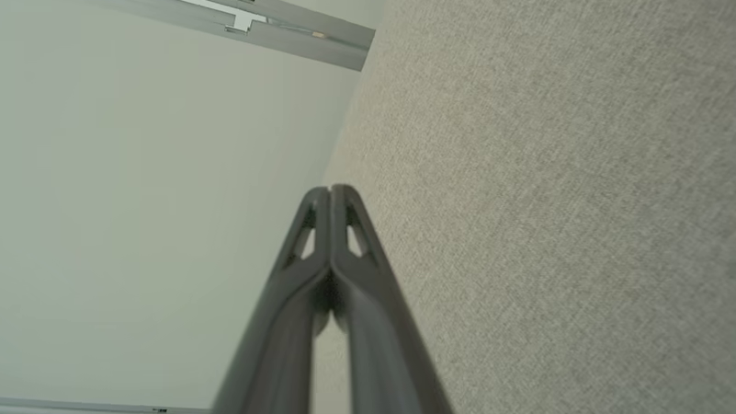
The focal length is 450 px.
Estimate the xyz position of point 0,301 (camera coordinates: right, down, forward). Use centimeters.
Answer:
(-73.7, 19.4, 83.1)

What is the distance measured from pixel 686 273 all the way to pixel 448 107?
153 mm

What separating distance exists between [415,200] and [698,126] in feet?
0.52

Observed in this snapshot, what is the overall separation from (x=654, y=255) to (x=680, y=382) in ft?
0.12

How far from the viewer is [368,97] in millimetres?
404

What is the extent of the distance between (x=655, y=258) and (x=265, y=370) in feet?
0.46

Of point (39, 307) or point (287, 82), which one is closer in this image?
point (287, 82)

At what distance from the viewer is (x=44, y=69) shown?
61.7 cm

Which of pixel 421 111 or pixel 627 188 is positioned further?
pixel 421 111

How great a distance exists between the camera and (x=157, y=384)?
1063 millimetres

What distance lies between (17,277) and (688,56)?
1042mm

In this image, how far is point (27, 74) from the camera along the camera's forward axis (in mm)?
615

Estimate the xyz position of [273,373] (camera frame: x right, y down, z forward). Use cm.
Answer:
(-1.3, 2.3, 6.2)

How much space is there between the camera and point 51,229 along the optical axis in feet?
2.52

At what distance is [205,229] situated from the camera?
2.783 ft

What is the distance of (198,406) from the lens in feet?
3.73

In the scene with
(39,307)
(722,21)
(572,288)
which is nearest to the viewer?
(722,21)

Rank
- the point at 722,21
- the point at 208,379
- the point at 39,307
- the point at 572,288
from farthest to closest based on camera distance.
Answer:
1. the point at 208,379
2. the point at 39,307
3. the point at 572,288
4. the point at 722,21

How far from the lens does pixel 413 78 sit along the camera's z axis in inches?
12.53

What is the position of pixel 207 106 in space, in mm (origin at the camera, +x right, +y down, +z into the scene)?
(-269, -166, 715)

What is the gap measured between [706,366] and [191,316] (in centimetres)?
97.4

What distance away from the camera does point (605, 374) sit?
166 millimetres

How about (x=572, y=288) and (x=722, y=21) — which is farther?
(x=572, y=288)
